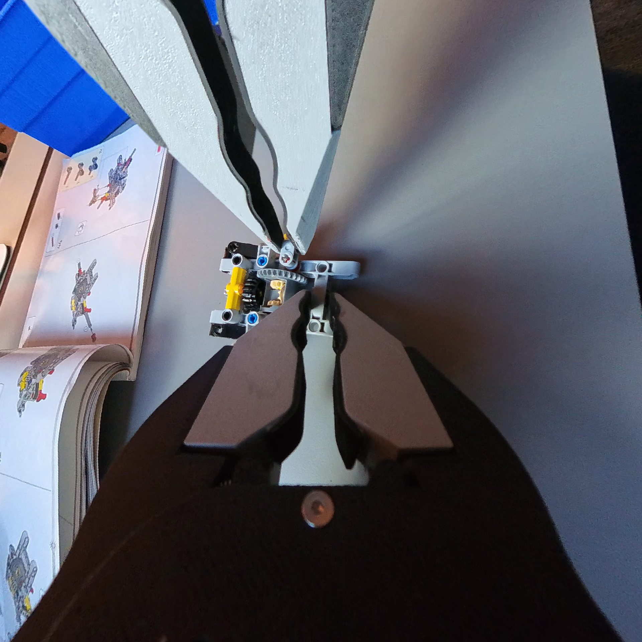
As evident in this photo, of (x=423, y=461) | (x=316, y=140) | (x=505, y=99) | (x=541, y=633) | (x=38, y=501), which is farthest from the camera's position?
(x=38, y=501)

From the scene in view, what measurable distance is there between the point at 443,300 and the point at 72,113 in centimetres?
42.5

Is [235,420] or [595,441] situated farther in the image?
[595,441]

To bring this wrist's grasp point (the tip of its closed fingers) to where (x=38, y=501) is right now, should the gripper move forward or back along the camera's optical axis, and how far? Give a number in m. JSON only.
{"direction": "forward", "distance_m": 0.020}

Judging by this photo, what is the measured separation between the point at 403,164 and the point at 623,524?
0.592ft

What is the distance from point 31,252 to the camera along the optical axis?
339 mm

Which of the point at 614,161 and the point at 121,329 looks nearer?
the point at 614,161

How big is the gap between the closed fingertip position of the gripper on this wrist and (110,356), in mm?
169

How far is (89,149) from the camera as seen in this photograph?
0.322m

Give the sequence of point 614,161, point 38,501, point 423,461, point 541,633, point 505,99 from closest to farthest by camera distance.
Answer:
point 541,633, point 423,461, point 614,161, point 505,99, point 38,501

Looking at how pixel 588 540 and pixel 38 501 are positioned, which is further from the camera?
pixel 38 501

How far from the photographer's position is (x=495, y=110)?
5.53 inches

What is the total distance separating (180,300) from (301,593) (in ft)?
0.674

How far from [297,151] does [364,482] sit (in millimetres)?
141

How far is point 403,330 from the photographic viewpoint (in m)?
0.135

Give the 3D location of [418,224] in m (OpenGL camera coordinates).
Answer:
(0.052, 0.051, -0.144)

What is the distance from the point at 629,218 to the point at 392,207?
98 millimetres

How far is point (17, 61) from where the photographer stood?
24.2 cm

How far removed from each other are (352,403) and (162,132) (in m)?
0.109

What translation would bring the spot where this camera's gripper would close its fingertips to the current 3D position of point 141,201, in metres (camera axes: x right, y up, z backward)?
(-0.166, 0.095, -0.097)

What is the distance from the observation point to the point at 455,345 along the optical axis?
12.4cm

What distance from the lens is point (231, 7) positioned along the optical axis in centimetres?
6.5

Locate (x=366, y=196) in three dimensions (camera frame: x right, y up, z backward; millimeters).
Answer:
(27, 75, -161)

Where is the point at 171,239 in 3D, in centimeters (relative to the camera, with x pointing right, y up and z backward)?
(-12.7, 7.0, -22.9)

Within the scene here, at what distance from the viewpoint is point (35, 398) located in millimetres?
180

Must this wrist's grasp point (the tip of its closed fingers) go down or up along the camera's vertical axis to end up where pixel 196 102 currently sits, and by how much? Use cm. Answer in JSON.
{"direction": "up", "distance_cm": 5.3}

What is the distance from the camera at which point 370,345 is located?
9.5cm
